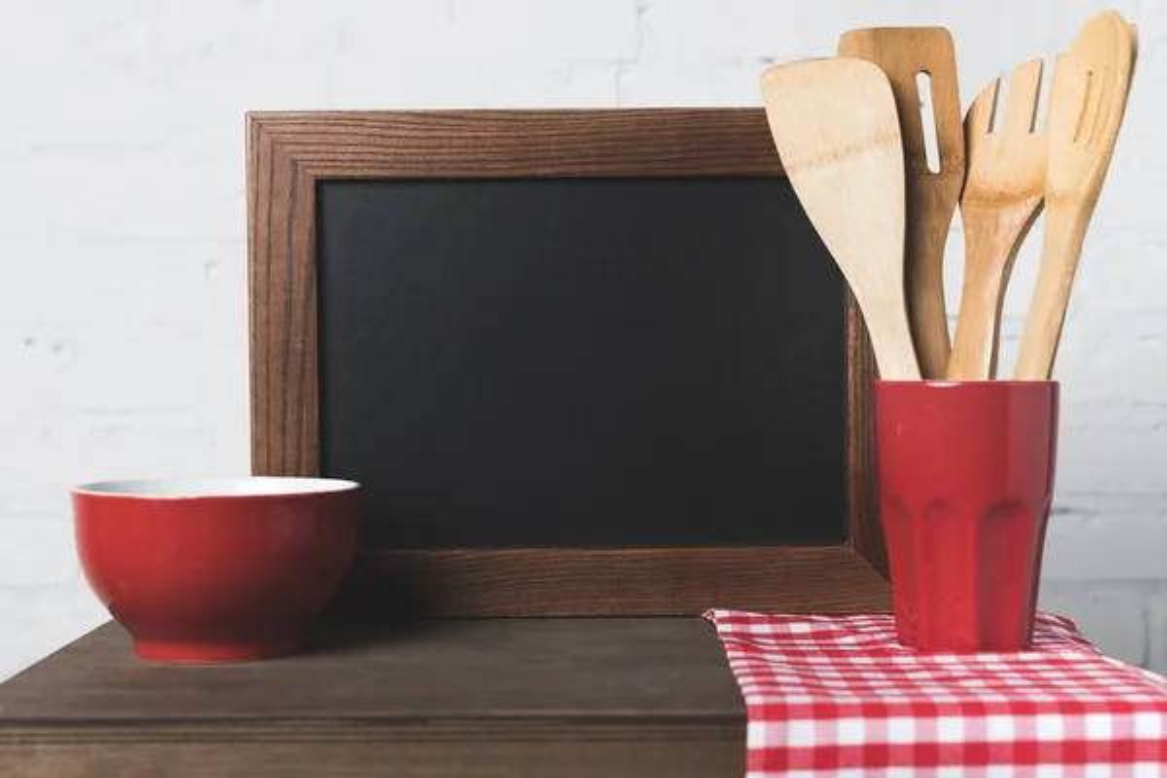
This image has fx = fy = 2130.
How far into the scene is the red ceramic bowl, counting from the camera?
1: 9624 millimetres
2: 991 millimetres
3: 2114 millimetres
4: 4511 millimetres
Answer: 2
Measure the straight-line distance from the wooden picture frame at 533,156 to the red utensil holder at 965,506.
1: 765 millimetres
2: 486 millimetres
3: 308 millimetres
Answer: 3
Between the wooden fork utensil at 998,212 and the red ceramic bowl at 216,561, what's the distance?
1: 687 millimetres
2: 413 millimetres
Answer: 2
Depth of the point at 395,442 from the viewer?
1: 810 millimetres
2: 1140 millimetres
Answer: 2
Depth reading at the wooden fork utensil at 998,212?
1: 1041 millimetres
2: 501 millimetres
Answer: 1
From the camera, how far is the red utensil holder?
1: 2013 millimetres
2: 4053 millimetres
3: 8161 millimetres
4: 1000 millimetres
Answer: 4
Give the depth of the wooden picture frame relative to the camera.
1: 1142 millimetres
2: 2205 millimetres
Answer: 1
